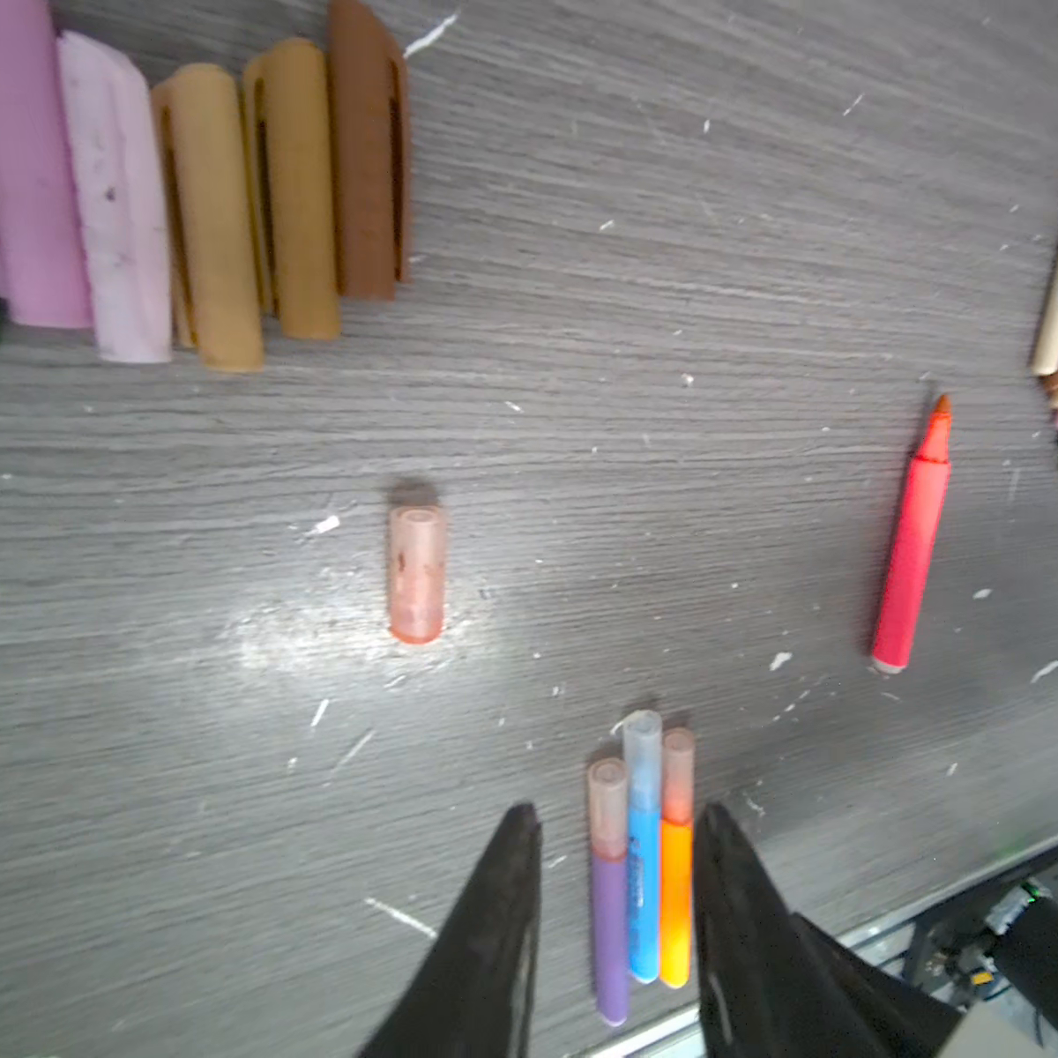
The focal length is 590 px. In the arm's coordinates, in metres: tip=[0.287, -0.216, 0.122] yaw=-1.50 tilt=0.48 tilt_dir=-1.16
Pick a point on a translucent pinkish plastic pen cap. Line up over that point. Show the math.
Translucent pinkish plastic pen cap: at (418, 523)
Spot straight below the gripper: (455, 580)
Gap right in the image: about -0.011 m
Gap up in the image: about 0.024 m
Image right, in the arm's axes = (cos(yaw), sin(yaw)) = (cos(-1.50), sin(-1.50)) = (0.071, -0.997)
Image up, in the arm's axes = (-sin(yaw), cos(yaw)) = (0.997, 0.071)
Move = gap right * image right + gap up * image up = -0.011 * (0.071, -0.997) + 0.024 * (0.997, 0.071) = (0.023, 0.013) m
New position = tip + move = (0.287, -0.216) + (0.023, 0.013) = (0.310, -0.203) m
Length of the move = sqrt(0.023^2 + 0.013^2) = 0.026 m
Lined up before moving (within 0.02 m)? 0.026 >= 0.02, so no
